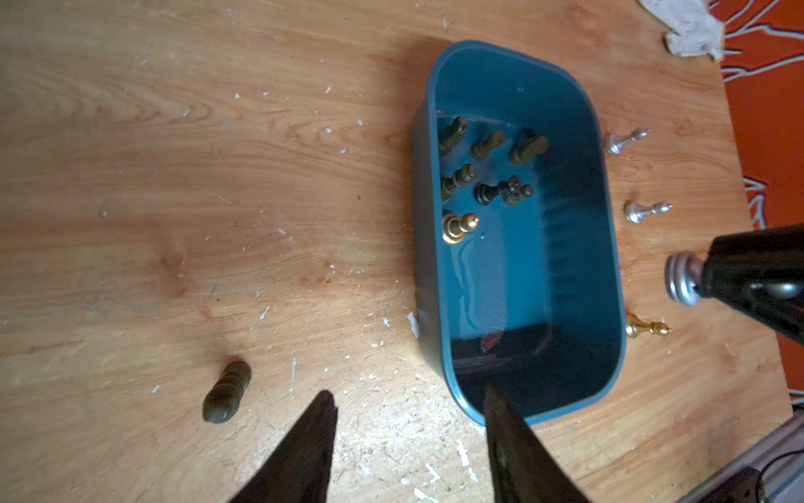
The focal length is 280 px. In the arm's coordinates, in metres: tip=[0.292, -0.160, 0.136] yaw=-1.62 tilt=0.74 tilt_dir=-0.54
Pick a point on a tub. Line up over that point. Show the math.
Tub: pixel (498, 268)
Where the gripper would land: (341, 345)
Offset right in the picture ≈ 0.141 m
Offset up in the picture ≈ 0.056 m
Picture right, in the arm's axes = (cos(yaw), sin(yaw)) = (cos(-1.62), sin(-1.62)) = (-0.049, -0.999)
Picture up, in the arm's axes = (-sin(yaw), cos(yaw)) = (0.999, -0.049)
Move = offset right × picture right + offset up × picture up = 0.141 × (-0.049, -0.999) + 0.056 × (0.999, -0.049) = (0.049, -0.144) m
Goal = tip + move = (0.292, -0.160) + (0.049, -0.144) = (0.341, -0.304) m
Length of the move = √(0.049² + (-0.144)²) = 0.152 m
Lined up before moving (within 0.02 m)? 0.152 ≥ 0.02, so no
